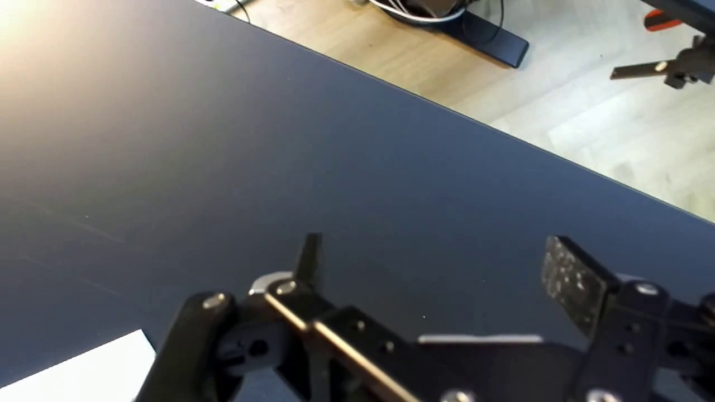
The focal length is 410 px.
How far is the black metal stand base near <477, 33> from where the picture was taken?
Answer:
123.9 centimeters.
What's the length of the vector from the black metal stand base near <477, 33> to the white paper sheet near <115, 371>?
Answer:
122.5 centimeters.
